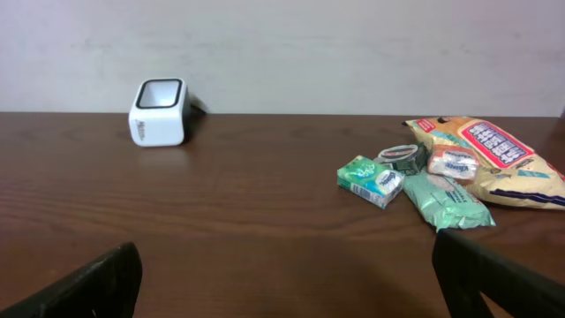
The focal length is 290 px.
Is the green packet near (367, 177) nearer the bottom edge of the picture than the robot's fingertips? No.
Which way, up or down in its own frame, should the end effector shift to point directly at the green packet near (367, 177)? To aim directly at the green packet near (367, 177), the end effector must shift, in its own frame, down.
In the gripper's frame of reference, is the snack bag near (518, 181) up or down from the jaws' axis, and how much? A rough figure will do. The TCP, moving up or down in the end effector's frame to center on the snack bag near (518, 181), needs to go 88 millimetres down.
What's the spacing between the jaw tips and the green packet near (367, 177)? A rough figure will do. Measured at the fingertips, my distance to the green packet near (367, 177) is 300 millimetres.
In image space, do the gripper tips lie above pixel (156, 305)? Yes.
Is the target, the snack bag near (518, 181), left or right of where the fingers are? For alignment with the snack bag near (518, 181), the direction of travel is right.
